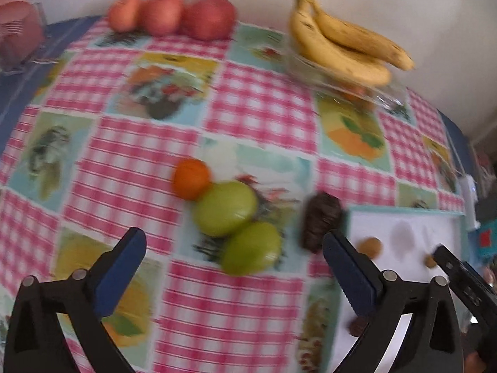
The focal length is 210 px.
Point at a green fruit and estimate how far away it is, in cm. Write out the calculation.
Pixel: (228, 205)
Edge pixels: (197, 225), (251, 189)
Size in pixels = √((251 - 197)² + (225 - 189)²) = 65 px
Real size ≈ 5.0 cm
Distance from the camera = focal length · real size / size in pixels = 210 · 5.0 / 65 = 16.2 cm
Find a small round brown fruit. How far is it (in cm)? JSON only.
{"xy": [370, 247], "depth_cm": 16.4}
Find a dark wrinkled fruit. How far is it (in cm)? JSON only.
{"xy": [324, 209], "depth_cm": 16.6}
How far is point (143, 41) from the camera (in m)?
0.269
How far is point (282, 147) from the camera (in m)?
0.213
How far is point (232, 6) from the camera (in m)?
0.249
